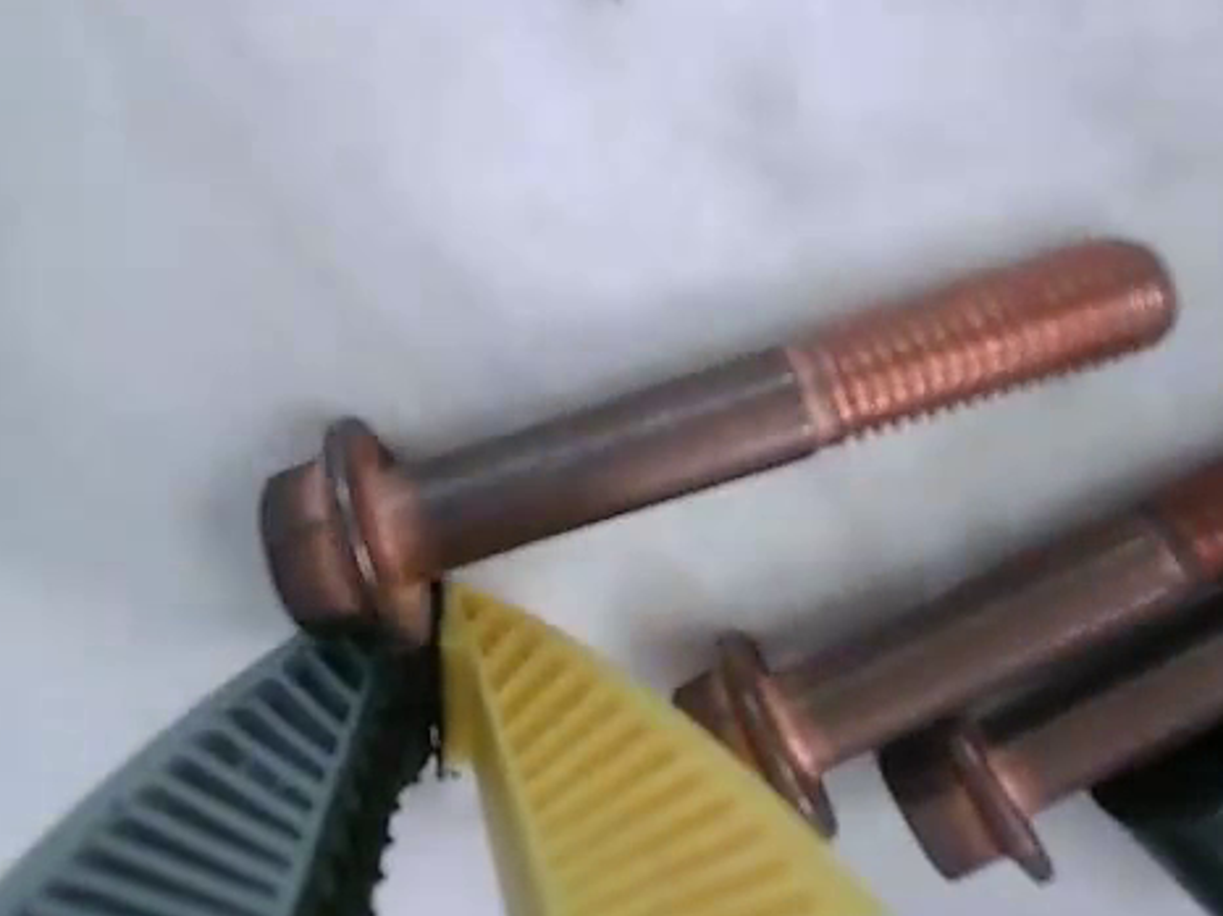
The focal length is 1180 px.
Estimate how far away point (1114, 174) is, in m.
0.11
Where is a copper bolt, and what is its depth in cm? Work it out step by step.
Location: (360, 526)
Edge pixels: (268, 558), (1141, 348)
Size in the image = √((1141 − 268)² + (558 − 348)²) = 898 px
Physical size ≈ 8.8 cm
Distance from the camera = focal length × physical size ÷ size in the image = 1180 × 8.8 ÷ 898 = 11.6 cm
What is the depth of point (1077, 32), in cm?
10.7
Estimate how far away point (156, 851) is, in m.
0.09
